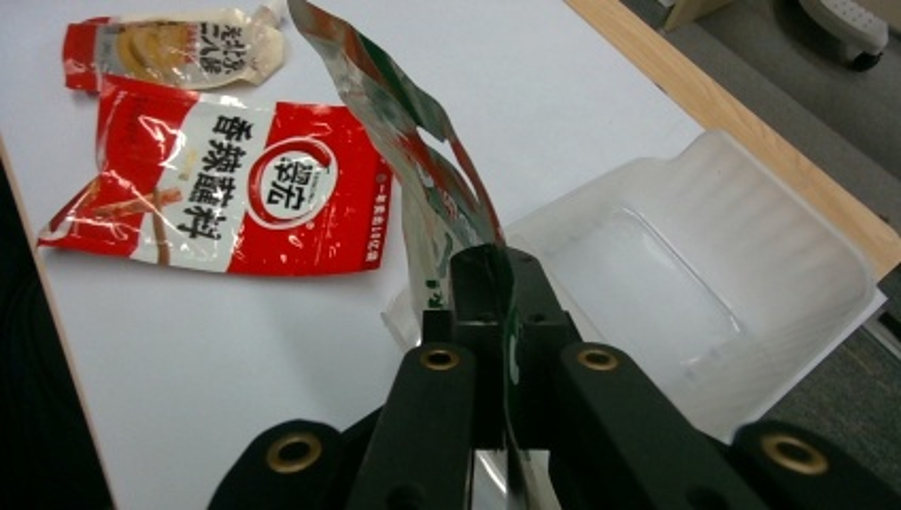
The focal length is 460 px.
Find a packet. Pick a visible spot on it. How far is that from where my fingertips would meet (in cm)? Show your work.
Where the fingertips would meet: at (486, 281), depth ≈ 11.2 cm
Packet: at (239, 188), depth ≈ 32.6 cm
Forward = object depth - fingertip depth = 32.6 - 11.2 = 21.4 cm
Right of the fingertips ≈ -15.8 cm
Down from the fingertips ≈ -5.4 cm
Total distance = sqrt(forward^2 + right^2 + down^2) = sqrt(21.4^2 + (-15.8)^2 + (-5.4)^2) = 27.1 cm
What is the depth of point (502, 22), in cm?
44.9
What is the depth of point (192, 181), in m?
0.320
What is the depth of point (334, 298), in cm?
29.7
